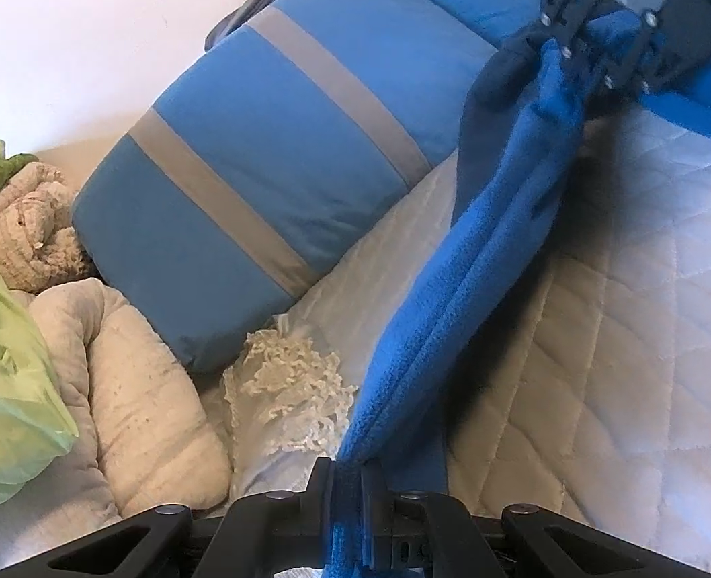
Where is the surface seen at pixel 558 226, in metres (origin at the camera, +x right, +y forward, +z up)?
(0.137, 0.321, 0.046)

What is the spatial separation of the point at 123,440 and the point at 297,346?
206mm

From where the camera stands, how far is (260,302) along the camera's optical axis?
557 mm

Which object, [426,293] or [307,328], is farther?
[307,328]

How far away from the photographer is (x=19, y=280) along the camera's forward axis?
492mm

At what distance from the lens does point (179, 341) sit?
0.544 meters

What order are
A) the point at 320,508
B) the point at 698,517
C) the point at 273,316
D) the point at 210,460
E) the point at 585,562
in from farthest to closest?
the point at 273,316 → the point at 210,460 → the point at 698,517 → the point at 320,508 → the point at 585,562

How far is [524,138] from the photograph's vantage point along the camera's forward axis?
20.0 centimetres

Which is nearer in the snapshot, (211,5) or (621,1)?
(621,1)

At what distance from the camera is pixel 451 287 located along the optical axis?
0.543 ft

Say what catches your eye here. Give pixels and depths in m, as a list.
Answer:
- blue pillow (250, 180): 0.546 m
- pale wall (15, 12): 0.705 m
- white quilt (687, 287): 0.203 m
- blue fleece (458, 261): 0.169 m
- beige duvet (149, 395): 0.476 m

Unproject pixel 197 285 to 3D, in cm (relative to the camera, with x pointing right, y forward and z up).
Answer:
(-17.7, 54.4, 0.7)

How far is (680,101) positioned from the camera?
0.250 meters

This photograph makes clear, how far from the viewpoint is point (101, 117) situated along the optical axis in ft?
2.749

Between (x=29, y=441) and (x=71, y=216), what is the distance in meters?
0.390

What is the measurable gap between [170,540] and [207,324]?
489 mm

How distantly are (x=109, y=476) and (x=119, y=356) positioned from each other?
137 millimetres

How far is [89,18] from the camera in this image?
75.7 centimetres
